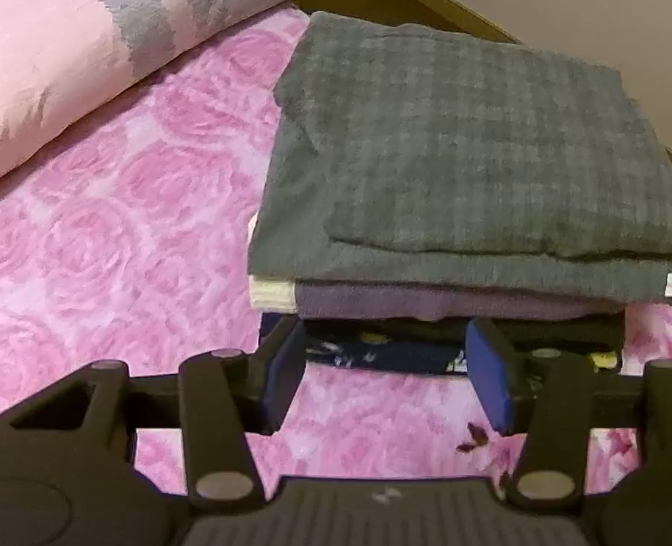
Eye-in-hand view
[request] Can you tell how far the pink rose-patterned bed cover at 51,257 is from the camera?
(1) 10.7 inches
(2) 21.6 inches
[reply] (2) 21.6 inches
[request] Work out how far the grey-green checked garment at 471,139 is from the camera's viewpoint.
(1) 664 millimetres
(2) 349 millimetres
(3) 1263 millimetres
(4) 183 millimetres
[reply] (2) 349 millimetres
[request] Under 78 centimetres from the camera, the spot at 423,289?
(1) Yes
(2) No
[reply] (1) Yes
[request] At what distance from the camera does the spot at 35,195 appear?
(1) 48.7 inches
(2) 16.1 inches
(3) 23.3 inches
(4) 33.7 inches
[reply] (3) 23.3 inches
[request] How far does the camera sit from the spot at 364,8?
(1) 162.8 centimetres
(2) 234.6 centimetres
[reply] (1) 162.8 centimetres
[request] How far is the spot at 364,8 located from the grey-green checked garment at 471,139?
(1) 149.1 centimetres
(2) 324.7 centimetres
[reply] (1) 149.1 centimetres
